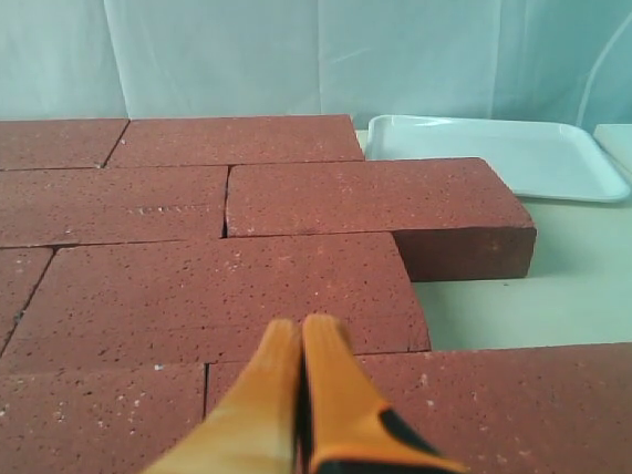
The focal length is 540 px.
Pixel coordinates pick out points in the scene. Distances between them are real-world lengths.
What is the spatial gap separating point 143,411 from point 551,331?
279 mm

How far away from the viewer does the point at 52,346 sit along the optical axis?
0.306m

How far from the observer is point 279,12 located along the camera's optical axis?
0.637 m

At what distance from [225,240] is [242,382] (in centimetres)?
30.8

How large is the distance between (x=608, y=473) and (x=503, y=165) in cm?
41.1

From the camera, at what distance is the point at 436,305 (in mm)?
414

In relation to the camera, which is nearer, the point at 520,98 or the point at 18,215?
the point at 18,215

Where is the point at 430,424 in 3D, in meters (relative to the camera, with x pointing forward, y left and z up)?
(0.268, -0.055, -0.090)

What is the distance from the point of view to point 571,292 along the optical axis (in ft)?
1.403

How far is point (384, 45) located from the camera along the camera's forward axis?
2.198ft

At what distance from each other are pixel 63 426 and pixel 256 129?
1.210ft

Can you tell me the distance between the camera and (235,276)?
0.359m

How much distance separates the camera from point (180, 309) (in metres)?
0.331

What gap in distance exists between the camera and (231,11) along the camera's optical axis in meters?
0.632

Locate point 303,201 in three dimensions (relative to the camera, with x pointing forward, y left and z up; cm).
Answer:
(44.0, 1.0, 2.9)

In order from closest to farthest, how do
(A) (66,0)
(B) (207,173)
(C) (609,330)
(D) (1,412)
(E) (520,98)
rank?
(D) (1,412)
(C) (609,330)
(B) (207,173)
(A) (66,0)
(E) (520,98)

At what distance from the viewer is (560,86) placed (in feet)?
2.346

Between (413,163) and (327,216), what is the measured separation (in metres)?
0.124

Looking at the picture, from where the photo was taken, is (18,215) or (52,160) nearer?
(18,215)

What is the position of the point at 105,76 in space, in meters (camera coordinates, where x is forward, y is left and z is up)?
(0.661, 0.257, 0.196)

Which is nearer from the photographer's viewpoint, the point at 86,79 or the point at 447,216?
the point at 447,216

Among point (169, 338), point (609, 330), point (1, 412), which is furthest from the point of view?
point (609, 330)

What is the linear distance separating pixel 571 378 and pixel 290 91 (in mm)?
503
